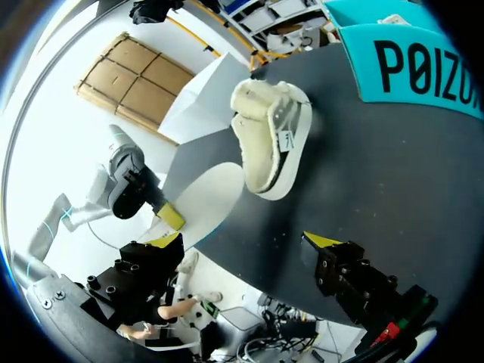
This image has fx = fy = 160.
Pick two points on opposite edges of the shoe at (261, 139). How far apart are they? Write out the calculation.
Actual size ≈ 12.3 cm
Opposite edges: (237, 138), (305, 143)
Size in pixels = √((305 - 237)² + (143 - 138)²) = 68 px
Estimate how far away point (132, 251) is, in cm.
6.2
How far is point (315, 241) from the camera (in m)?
0.086
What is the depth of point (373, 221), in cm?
15.5
